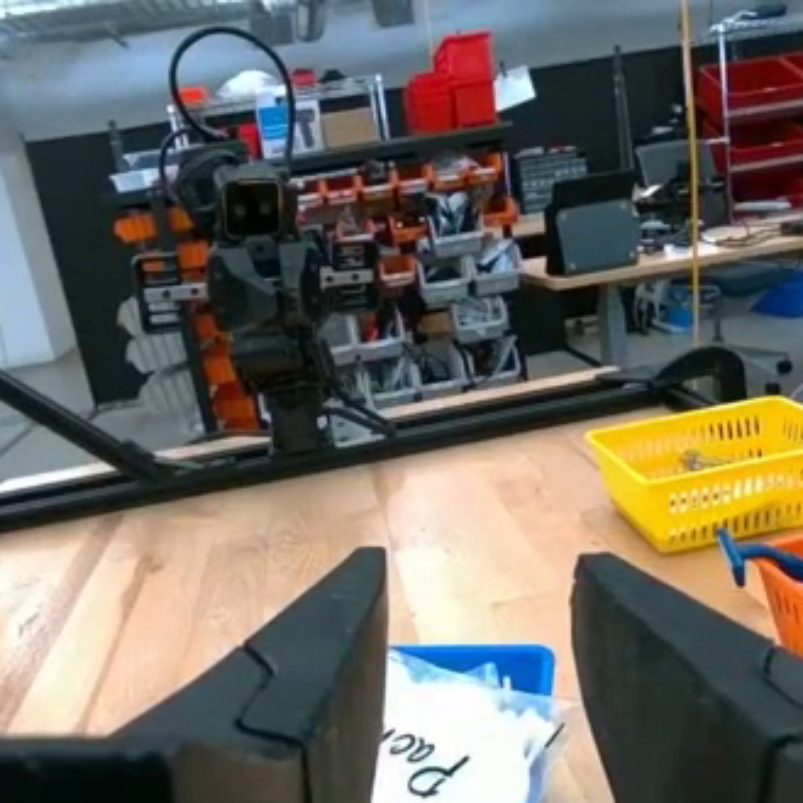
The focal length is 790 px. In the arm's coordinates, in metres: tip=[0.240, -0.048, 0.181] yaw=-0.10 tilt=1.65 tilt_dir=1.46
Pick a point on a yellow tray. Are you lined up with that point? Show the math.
Yellow tray: at (745, 467)
Spot straight below the gripper: below the picture
Gap right in the picture ~ 0.183 m
Gap up in the picture ~ 0.355 m
Picture right, in the arm's axes = (cos(yaw), sin(yaw)) = (cos(-0.10), sin(-0.10)) = (0.995, -0.100)
Picture up, in the arm's axes = (-sin(yaw), cos(yaw)) = (0.100, 0.995)
Move = gap right * picture right + gap up * picture up = 0.183 * (0.995, -0.100) + 0.355 * (0.100, 0.995) = (0.218, 0.335) m
Target = tip + move = (0.240, -0.048) + (0.218, 0.335) = (0.458, 0.287) m
Length of the move = sqrt(0.218**2 + 0.335**2) = 0.400 m
Lined up (within 0.02 m)? 0.400 >= 0.02, so no
